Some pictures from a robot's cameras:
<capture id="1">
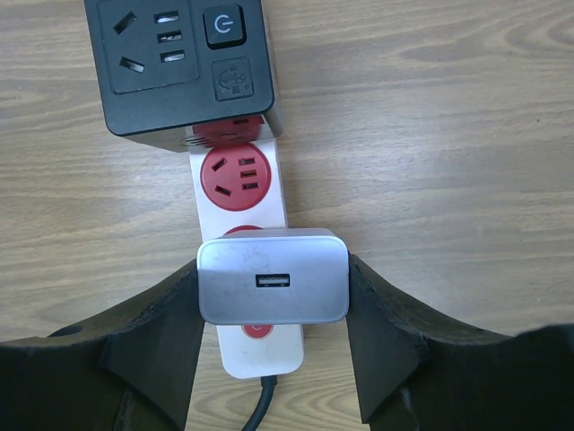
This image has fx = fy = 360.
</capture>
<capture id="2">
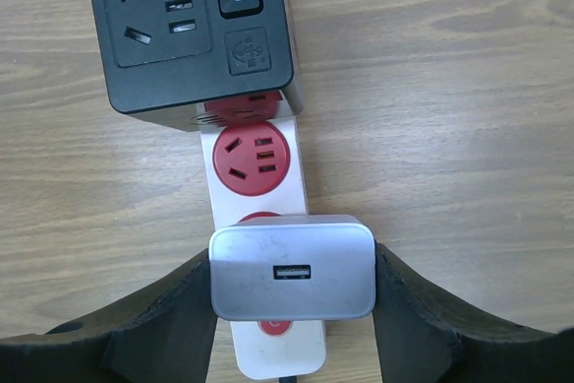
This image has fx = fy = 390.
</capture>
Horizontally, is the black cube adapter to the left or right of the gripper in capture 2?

Left

